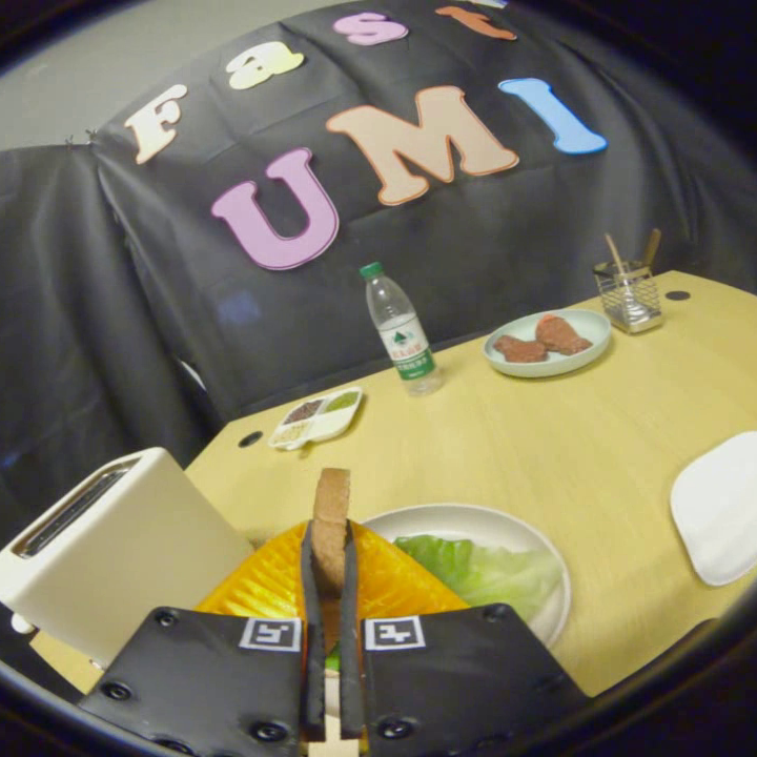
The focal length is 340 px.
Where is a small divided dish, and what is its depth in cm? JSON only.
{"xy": [316, 417], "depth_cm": 58.6}
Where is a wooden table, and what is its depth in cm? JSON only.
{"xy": [598, 443], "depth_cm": 26.6}
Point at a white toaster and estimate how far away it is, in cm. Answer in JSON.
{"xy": [115, 547], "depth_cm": 17.6}
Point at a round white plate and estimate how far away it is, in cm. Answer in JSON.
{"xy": [452, 516], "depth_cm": 24.5}
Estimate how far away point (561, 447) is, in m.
0.292
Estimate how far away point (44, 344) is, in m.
0.640
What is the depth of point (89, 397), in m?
0.720
